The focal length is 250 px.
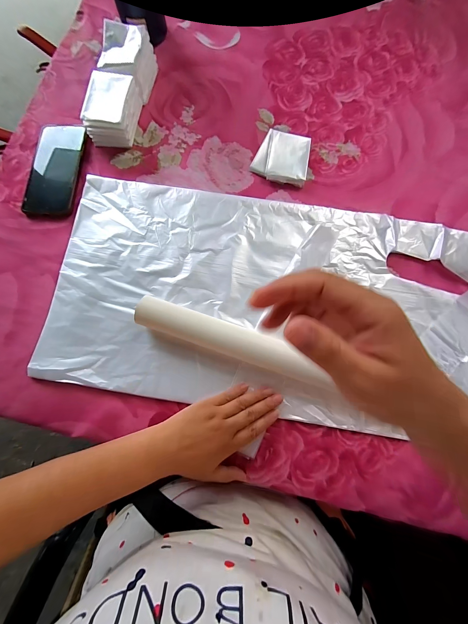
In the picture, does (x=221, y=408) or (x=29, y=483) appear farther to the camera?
(x=221, y=408)

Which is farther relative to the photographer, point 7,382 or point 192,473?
point 7,382

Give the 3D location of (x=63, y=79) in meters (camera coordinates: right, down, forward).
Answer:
(-0.304, -0.414, 0.446)

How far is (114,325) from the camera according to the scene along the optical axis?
34.5 centimetres

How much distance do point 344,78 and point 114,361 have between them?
0.60m

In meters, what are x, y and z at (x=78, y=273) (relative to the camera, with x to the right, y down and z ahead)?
(-0.222, -0.054, 0.357)

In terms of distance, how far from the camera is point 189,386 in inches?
12.85

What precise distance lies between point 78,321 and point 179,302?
0.14 m

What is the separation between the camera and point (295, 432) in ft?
1.04

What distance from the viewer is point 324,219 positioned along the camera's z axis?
14.69 inches

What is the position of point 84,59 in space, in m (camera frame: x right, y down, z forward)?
(-0.272, -0.461, 0.457)

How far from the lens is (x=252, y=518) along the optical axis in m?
0.30

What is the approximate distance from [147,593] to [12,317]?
36.0 cm

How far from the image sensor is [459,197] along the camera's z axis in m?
0.39

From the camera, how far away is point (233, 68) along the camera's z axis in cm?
43.7

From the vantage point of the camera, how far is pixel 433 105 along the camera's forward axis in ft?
1.39

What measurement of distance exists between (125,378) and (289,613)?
0.27 meters

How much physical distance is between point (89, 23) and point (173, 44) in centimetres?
16.8

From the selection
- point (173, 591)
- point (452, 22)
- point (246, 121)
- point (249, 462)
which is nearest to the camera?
point (173, 591)

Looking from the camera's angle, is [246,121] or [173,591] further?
[246,121]

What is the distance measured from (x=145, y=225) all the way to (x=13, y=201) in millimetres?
213

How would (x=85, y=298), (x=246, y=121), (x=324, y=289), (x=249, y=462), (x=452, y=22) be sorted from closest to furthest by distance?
(x=324, y=289), (x=249, y=462), (x=85, y=298), (x=246, y=121), (x=452, y=22)

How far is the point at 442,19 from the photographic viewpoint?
46.2 centimetres
